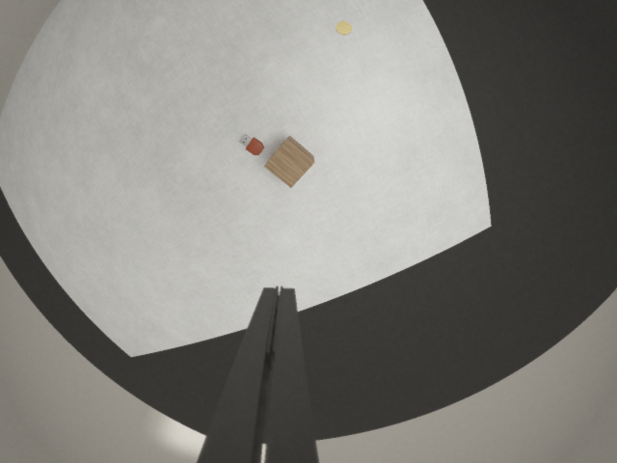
[INFO] distance from the cube @ x=290, y=161 to the coin @ x=343, y=28 (mm): 175
[INFO] camera-to-plug @ x=252, y=145 distance (mm): 284
[INFO] additional distance the surface at x=417, y=304 beyond the coin @ x=343, y=28 (mm): 1457
[INFO] the cube @ x=290, y=161 distance from lens (mm): 263
[INFO] distance from camera to the surface at x=563, y=230 (mm): 1380
[INFO] estimated depth of the surface at x=399, y=13 (mm): 206
[INFO] the surface at x=468, y=40 distance from viewpoint (mm): 843
